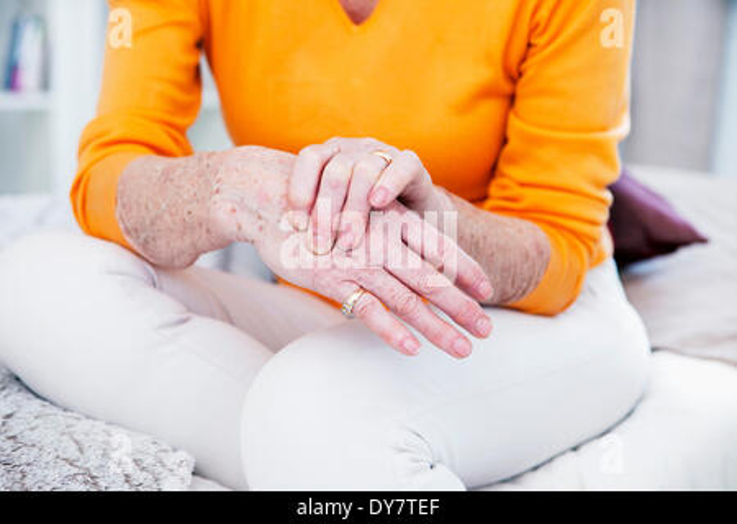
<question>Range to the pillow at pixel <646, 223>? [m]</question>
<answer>1.70 m</answer>
